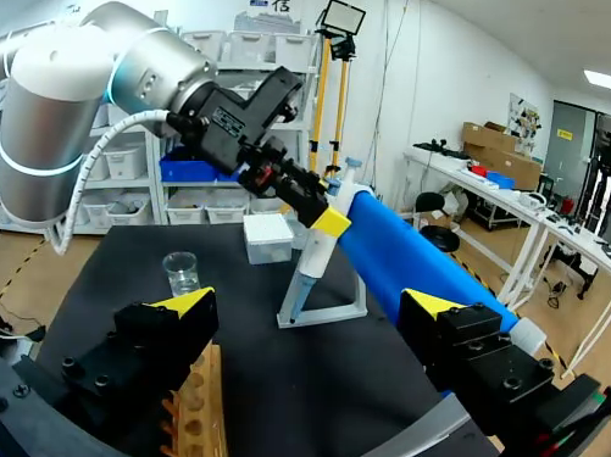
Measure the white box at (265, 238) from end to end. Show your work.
Real size ≈ 10.6 cm
Edge pixels: (245, 240), (293, 236)
Apparent size = sqrt((293 - 245)^2 + (240 - 236)^2) = 48 px
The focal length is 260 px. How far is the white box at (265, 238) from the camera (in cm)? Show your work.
Depth = focal length * real size / apparent size = 260 * 10.6 / 48 = 57.4 cm
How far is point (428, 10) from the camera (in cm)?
213.0
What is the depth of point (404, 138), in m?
2.655
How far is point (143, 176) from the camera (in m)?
1.701
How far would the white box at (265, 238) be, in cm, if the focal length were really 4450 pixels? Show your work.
Depth = focal length * real size / apparent size = 4450 * 10.6 / 48 = 982.7 cm
